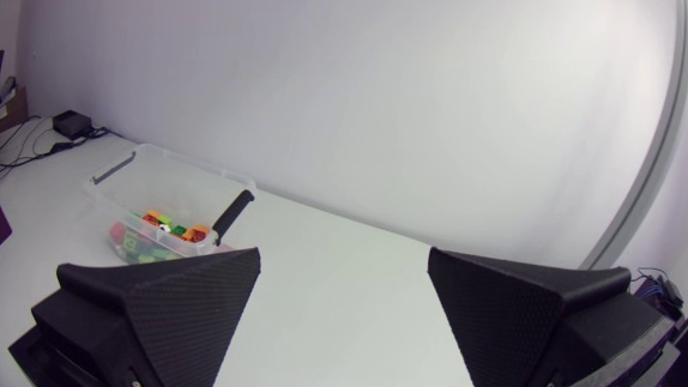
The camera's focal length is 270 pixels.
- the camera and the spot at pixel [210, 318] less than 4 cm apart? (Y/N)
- N
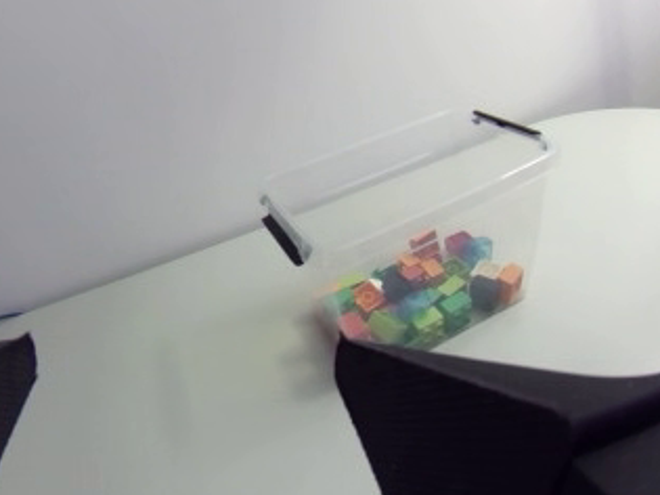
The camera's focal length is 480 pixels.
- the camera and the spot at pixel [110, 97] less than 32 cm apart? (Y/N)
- N
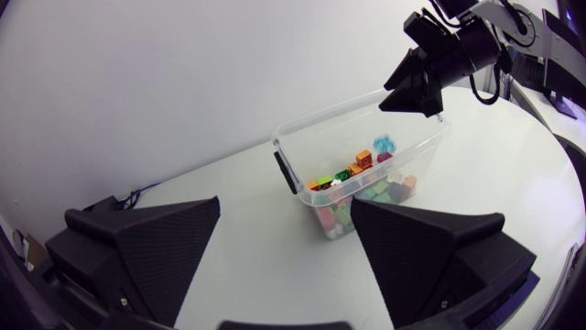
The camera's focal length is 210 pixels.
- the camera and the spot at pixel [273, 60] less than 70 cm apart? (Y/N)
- Y
